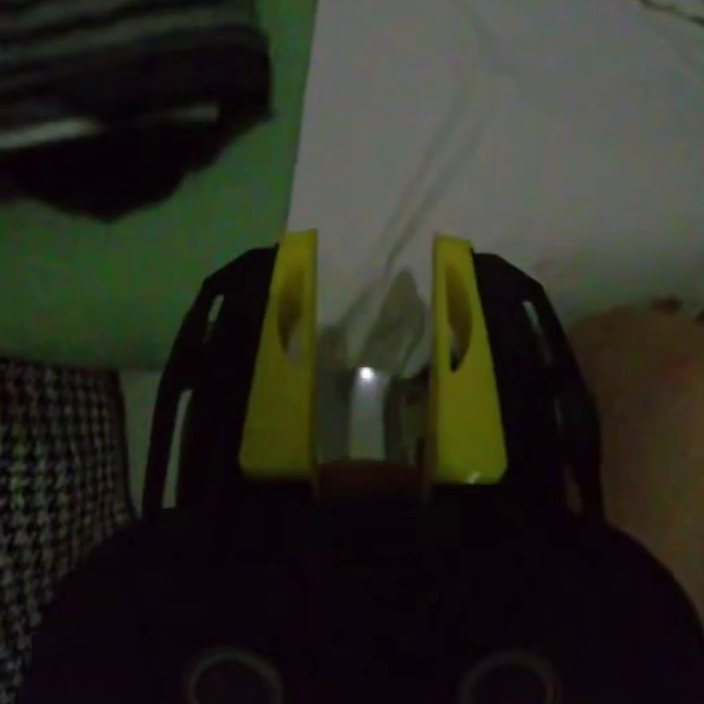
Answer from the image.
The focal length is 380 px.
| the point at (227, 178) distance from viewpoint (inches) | 11.7 |
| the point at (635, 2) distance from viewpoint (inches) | 11.2 |
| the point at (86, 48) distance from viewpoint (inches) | 7.2 |
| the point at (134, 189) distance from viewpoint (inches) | 10.8 |
